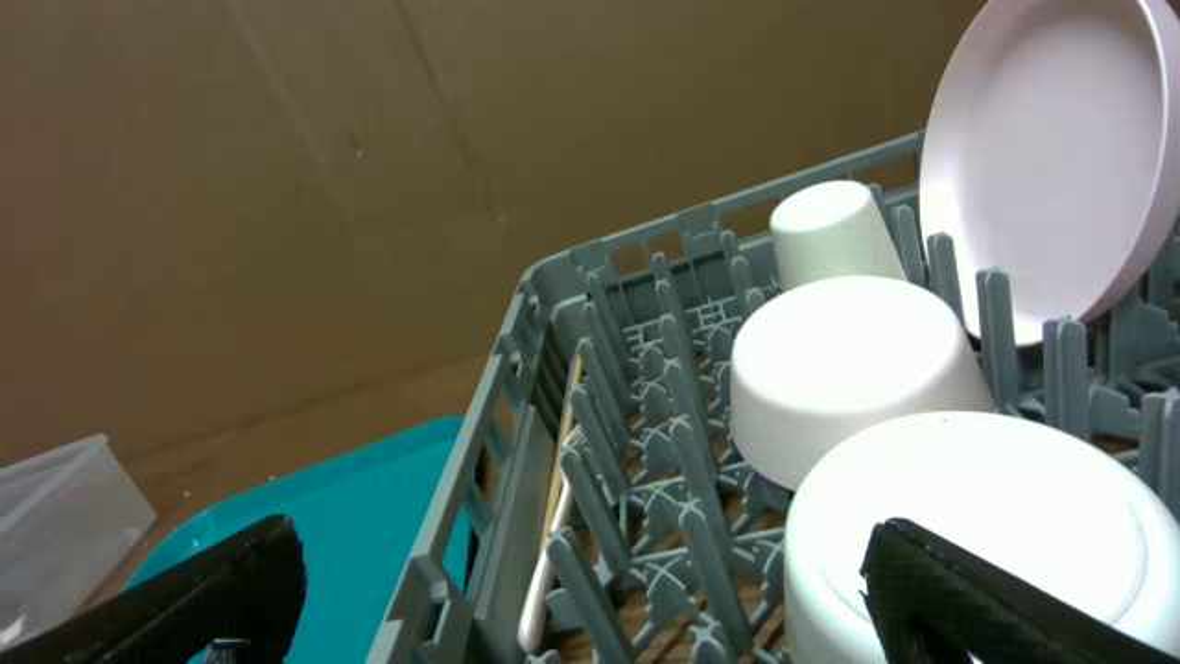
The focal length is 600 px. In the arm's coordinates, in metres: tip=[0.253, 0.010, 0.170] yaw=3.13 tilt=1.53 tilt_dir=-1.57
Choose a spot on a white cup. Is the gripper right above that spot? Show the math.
White cup: at (854, 356)
Where the gripper would land: below the image
Offset right in the image ≈ 0.090 m
Offset up in the image ≈ 0.154 m
Image right, in the arm's axes = (cos(yaw), sin(yaw)) = (cos(3.13), sin(3.13)) = (-1.000, 0.012)
Image up, in the arm's axes = (-sin(yaw), cos(yaw)) = (-0.012, -1.000)
Move = offset right × image right + offset up × image up = 0.090 × (-1.000, 0.012) + 0.154 × (-0.012, -1.000) = (-0.092, -0.153) m
Target = tip + move = (0.253, 0.010) + (-0.092, -0.153) = (0.161, -0.143) m
Distance to move = √((-0.092)² + (-0.153)²) = 0.179 m
Lined up (within 0.02 m)? 0.179 ≥ 0.02, so no
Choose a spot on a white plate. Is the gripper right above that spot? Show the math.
White plate: at (1051, 157)
Where the gripper would land: below the image
Offset right in the image ≈ 0.237 m
Offset up in the image ≈ 0.255 m
Image right, in the arm's axes = (cos(yaw), sin(yaw)) = (cos(3.13), sin(3.13)) = (-1.000, 0.012)
Image up, in the arm's axes = (-sin(yaw), cos(yaw)) = (-0.012, -1.000)
Move = offset right × image right + offset up × image up = 0.237 × (-1.000, 0.012) + 0.255 × (-0.012, -1.000) = (-0.240, -0.252) m
Target = tip + move = (0.253, 0.010) + (-0.240, -0.252) = (0.013, -0.242) m
Distance to move = √((-0.240)² + (-0.252)²) = 0.348 m
Lined up (within 0.02 m)? 0.348 ≥ 0.02, so no
